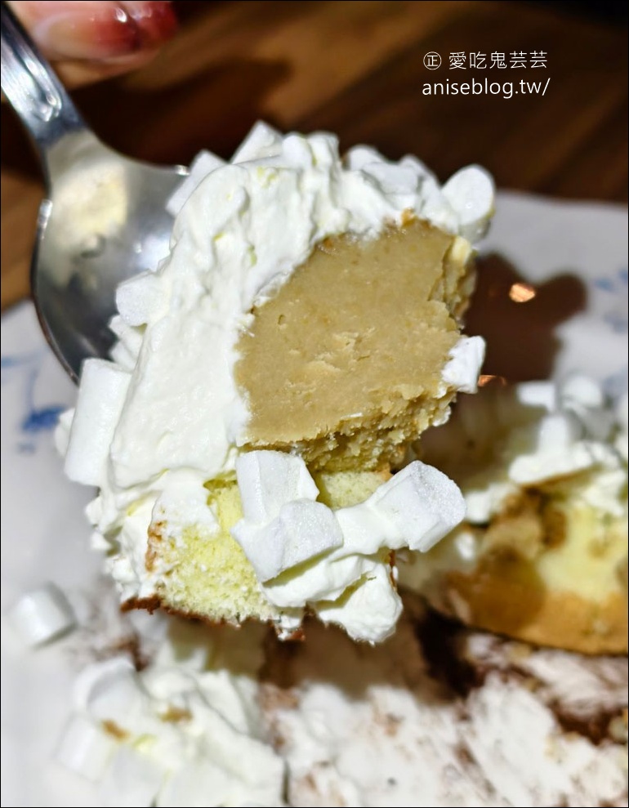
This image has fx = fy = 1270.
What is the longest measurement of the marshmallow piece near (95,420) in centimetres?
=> around 1.3 centimetres
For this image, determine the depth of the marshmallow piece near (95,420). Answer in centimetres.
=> Estimated at 13.3 centimetres.
